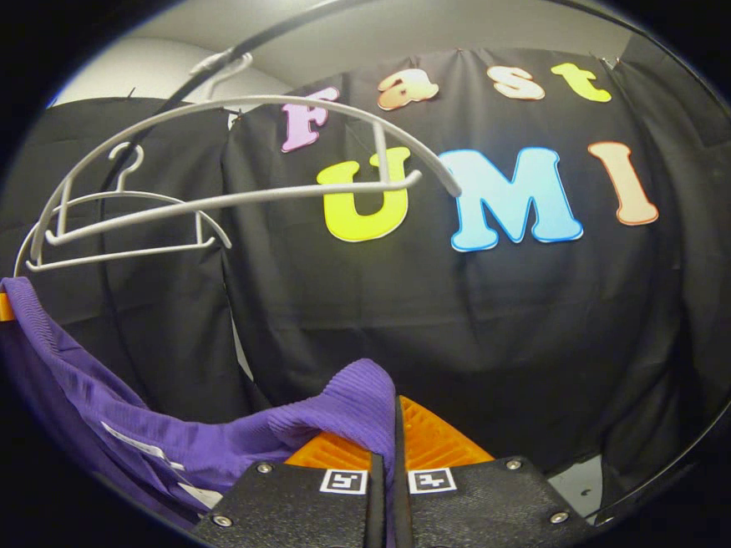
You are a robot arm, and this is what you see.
Pixel (388, 279) is more remote from the camera than pixel (551, 245) by 17 cm.
The range from the camera to pixel (601, 295) is 46 cm.
The camera sees pixel (555, 327) at a depth of 51 cm.
The actual distance between pixel (388, 279) and pixel (551, 245) is close to 42 cm.
Seen from the camera, pixel (544, 108) lies at a depth of 51 cm.
By my estimate, pixel (504, 224) is 57 cm from the camera.
The camera depth at pixel (571, 266) is 49 cm.
